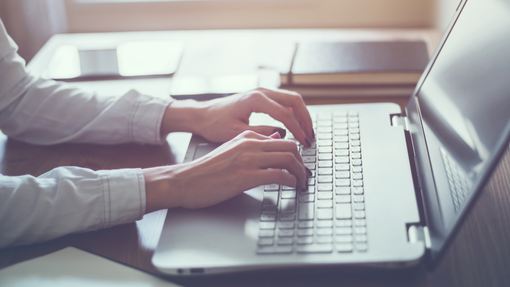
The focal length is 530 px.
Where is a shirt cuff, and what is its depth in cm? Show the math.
Pixel: (123, 195)
Opposite edges: (121, 223), (125, 168)
Apparent span = √((125 − 121)² + (223 − 168)²) = 55 px
True span ≈ 6.3 cm
Depth = focal length × true span ÷ apparent span = 530 × 6.3 ÷ 55 = 60.7 cm
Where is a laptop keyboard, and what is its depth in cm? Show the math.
Pixel: (321, 197)
Opposite edges: (295, 251), (356, 112)
Apparent span = √((356 − 295)² + (251 − 112)²) = 152 px
True span ≈ 17.2 cm
Depth = focal length × true span ÷ apparent span = 530 × 17.2 ÷ 152 = 60.0 cm
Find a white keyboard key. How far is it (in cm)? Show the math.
Pixel: (314, 248)
Opposite edges: (295, 249), (332, 248)
Apparent span = √((332 − 295)² + (249 − 248)²) = 37 px
True span ≈ 3.7 cm
Depth = focal length × true span ÷ apparent span = 530 × 3.7 ÷ 37 = 53.0 cm
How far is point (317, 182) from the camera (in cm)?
63.5
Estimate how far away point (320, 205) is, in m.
0.59
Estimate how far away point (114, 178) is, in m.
0.61
